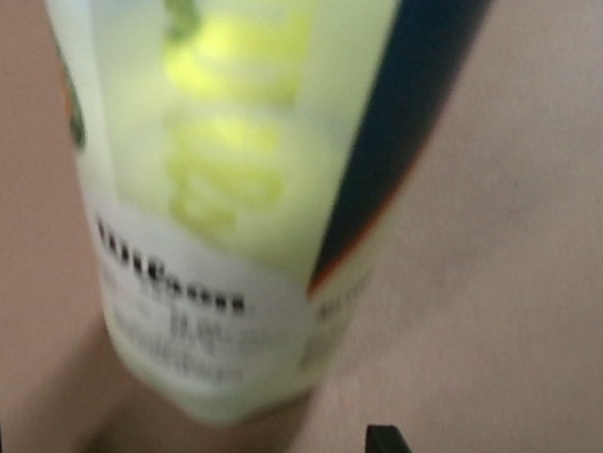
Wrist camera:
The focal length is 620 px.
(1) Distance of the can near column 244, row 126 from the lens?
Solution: 9.0cm
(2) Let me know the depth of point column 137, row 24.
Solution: 8.0cm
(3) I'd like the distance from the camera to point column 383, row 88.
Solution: 9.0cm
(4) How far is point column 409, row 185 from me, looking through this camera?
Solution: 26.2cm
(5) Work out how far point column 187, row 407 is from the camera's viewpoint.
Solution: 18.2cm
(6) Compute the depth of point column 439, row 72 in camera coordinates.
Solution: 9.6cm
